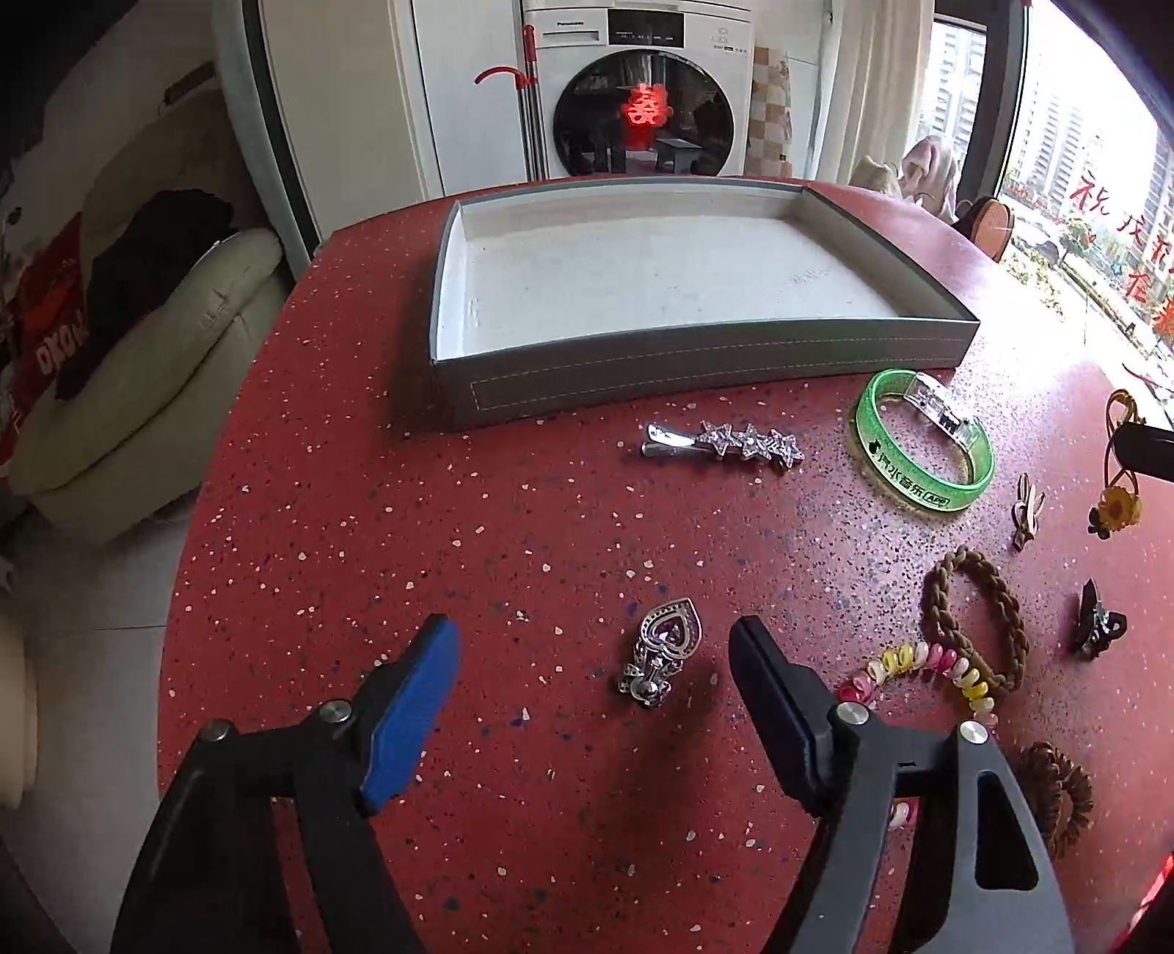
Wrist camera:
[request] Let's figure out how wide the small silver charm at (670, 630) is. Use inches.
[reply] 0.6 in wide.
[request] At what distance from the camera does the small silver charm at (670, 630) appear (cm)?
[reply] Depth: 13.0 cm.
